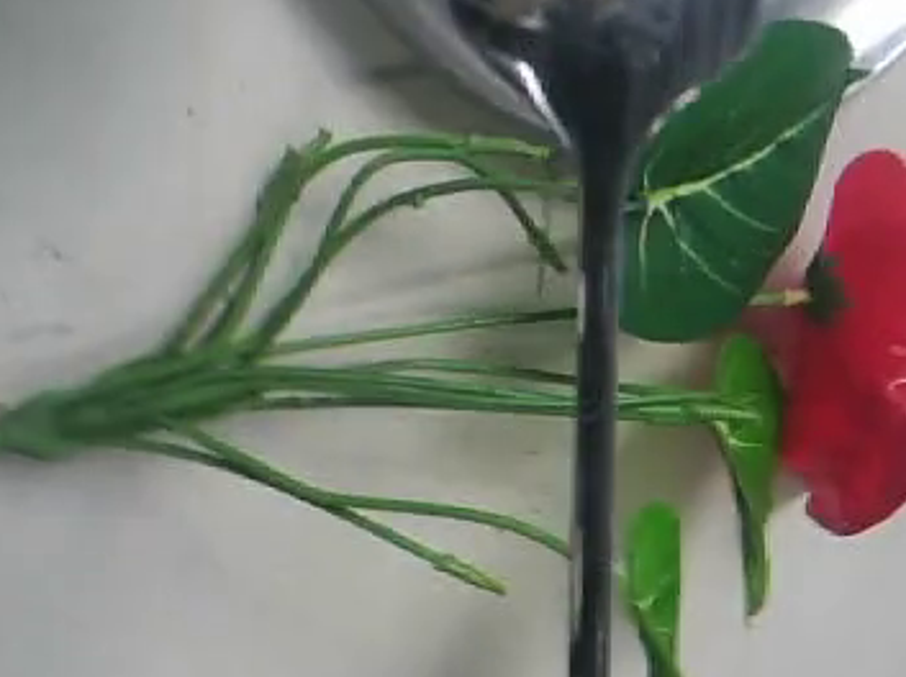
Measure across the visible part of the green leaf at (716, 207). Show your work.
True size ≈ 7.5 cm
Endpoints: (673, 339), (779, 23)
Apparent size = sqrt((779 - 673)^2 + (339 - 23)^2) = 333 px
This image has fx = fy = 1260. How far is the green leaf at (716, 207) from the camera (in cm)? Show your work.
Depth = focal length * true size / apparent size = 1260 * 7.5 / 333 = 28.4 cm
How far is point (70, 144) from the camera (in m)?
0.268
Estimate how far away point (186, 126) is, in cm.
27.9
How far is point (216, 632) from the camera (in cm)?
35.7
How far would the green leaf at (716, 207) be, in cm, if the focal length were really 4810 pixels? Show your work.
Depth = focal length * true size / apparent size = 4810 * 7.5 / 333 = 108.3 cm
